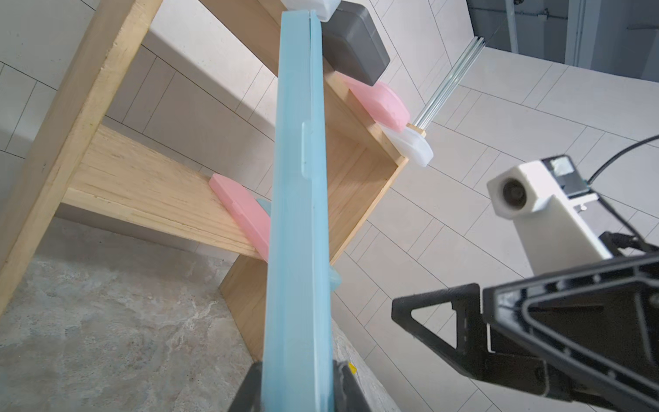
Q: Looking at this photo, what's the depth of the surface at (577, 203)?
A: 21.4 centimetres
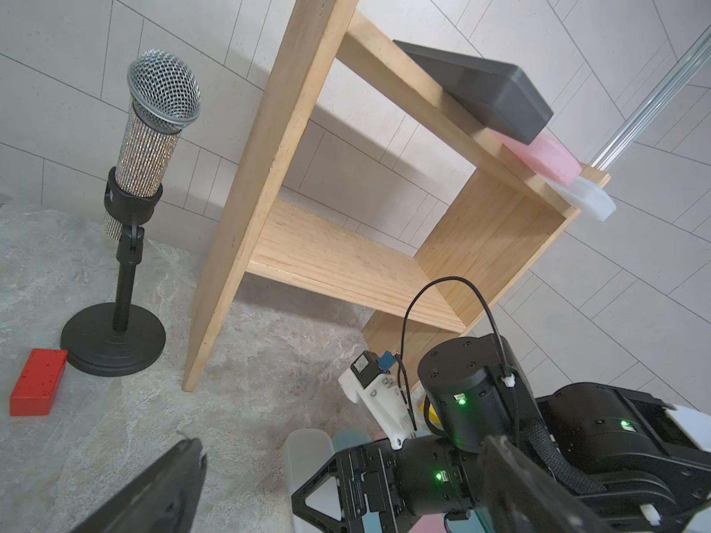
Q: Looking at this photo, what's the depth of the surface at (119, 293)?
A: 33.9 centimetres
